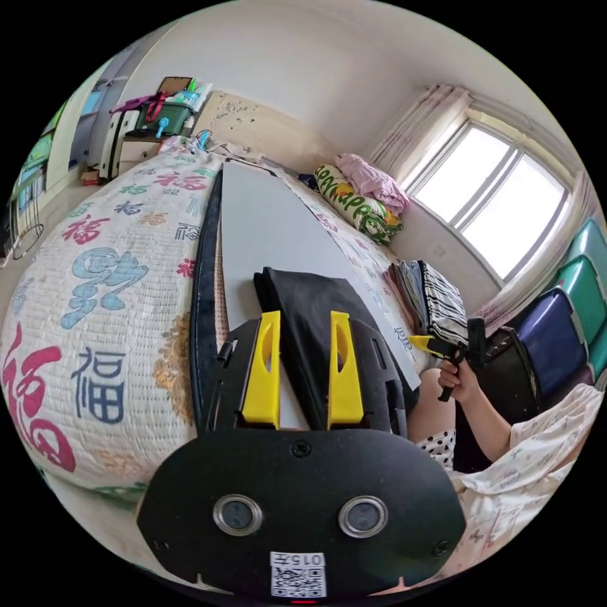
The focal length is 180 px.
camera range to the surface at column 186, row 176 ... 0.7 meters
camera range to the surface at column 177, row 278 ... 0.4 meters
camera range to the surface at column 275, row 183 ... 1.4 meters
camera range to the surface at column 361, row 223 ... 1.9 meters
